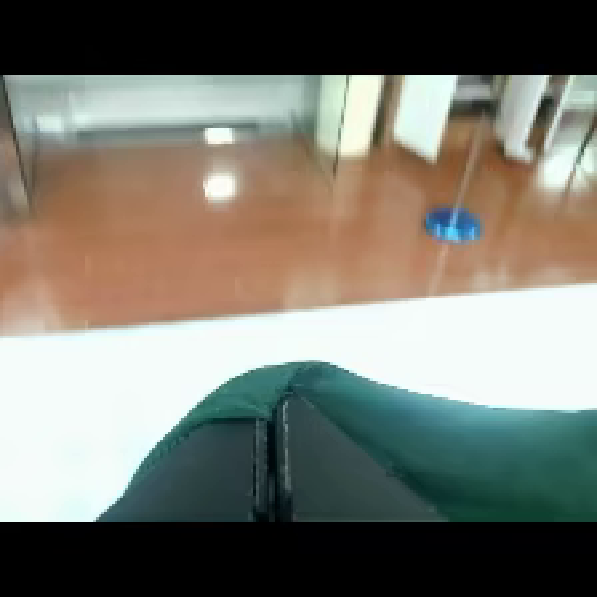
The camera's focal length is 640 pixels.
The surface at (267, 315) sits 1066 mm from the camera.
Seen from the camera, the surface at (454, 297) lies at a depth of 1135 mm.
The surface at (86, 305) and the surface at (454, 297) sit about 634 mm from each other.
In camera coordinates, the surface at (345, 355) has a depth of 1007 mm.
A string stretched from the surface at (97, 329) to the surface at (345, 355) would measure 397 mm.
